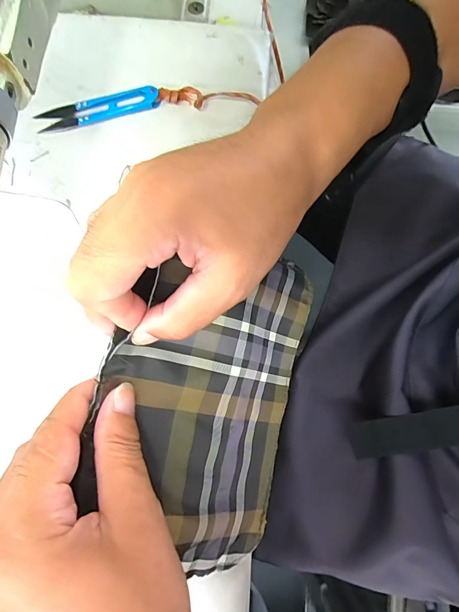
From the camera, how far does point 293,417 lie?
37.6 cm

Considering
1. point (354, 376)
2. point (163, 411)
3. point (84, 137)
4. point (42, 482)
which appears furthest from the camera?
point (354, 376)

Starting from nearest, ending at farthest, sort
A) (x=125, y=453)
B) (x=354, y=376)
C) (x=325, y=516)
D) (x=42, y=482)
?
(x=42, y=482), (x=125, y=453), (x=325, y=516), (x=354, y=376)

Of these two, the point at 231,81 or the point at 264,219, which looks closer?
the point at 264,219

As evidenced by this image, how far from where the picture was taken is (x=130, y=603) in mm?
121

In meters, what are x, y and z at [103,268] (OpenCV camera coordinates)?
(-0.050, -0.015, 0.141)

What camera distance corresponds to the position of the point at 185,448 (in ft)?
0.66

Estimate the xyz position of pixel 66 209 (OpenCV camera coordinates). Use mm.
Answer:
(-128, -76, 277)

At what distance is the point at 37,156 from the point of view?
0.29m

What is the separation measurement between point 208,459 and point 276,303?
106 millimetres

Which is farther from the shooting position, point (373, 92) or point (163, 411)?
point (163, 411)

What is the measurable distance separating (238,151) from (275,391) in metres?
0.16

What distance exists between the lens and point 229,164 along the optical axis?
0.485 feet

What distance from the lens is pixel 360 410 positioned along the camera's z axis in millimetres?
380

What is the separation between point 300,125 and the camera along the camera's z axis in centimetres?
16.0

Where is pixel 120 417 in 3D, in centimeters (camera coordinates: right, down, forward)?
(-5.4, 5.5, 17.3)

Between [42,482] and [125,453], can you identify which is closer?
[42,482]

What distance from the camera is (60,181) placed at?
0.924 ft

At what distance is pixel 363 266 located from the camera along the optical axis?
0.44 meters

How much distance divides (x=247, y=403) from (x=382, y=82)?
0.19m

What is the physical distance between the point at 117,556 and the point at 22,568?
31mm

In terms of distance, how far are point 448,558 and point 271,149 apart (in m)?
0.35
